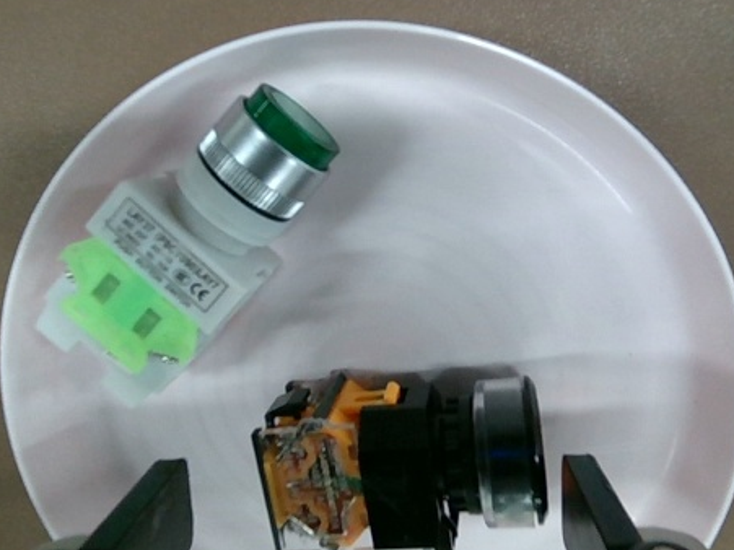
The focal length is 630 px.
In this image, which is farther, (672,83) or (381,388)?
(381,388)

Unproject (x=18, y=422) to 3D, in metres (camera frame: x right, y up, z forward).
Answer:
(-0.090, -0.038, 0.171)

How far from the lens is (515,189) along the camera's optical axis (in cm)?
15.3

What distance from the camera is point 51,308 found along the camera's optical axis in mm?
160

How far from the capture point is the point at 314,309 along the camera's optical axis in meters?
0.17

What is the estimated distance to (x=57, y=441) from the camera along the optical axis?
0.583 ft

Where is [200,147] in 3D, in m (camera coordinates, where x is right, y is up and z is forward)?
(-0.037, 0.028, 0.142)

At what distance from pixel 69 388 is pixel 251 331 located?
1.98 inches

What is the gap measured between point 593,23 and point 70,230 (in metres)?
0.14

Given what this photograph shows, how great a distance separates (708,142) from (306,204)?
0.10 metres

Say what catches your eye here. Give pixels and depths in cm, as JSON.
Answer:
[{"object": "green switch", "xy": [196, 244], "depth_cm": 14.2}, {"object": "orange switch", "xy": [399, 462], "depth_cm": 14.7}]

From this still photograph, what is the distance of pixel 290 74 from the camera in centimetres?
14.7

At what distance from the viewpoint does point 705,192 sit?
15.1 centimetres

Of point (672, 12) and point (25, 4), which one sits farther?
point (25, 4)

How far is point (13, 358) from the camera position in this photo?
0.545ft

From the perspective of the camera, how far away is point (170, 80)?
0.14 metres

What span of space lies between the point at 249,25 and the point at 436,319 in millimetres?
89
